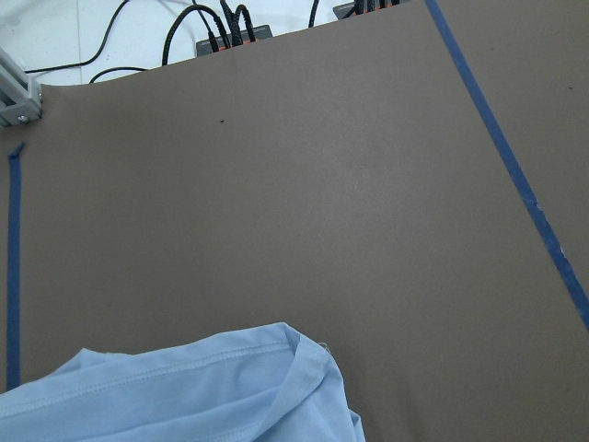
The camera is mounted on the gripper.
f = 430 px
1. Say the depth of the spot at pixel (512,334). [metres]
0.286 m
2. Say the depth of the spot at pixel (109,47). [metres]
0.569 m
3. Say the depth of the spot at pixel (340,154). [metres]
0.351 m
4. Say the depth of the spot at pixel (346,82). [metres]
0.378 m
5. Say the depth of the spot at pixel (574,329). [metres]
0.284 m
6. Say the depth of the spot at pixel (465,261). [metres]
0.307 m
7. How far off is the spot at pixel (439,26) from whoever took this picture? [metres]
0.393 m
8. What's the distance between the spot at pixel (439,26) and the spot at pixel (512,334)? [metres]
0.278 m
